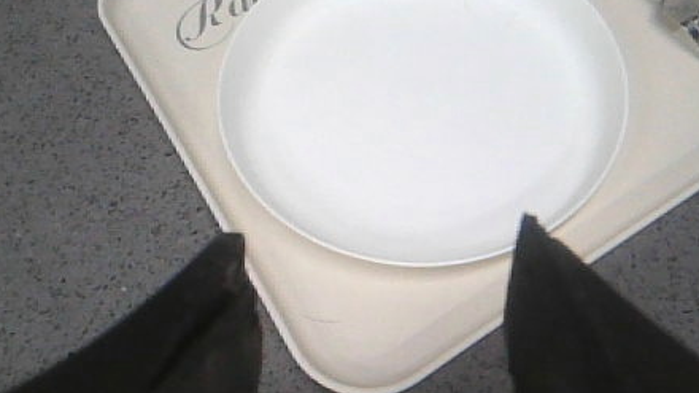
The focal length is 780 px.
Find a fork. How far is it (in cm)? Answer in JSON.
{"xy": [690, 5], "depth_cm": 37.8}
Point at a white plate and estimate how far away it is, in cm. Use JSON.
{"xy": [424, 88], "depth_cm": 36.8}
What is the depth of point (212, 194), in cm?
33.4
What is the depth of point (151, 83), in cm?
37.8
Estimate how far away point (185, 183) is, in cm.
34.8
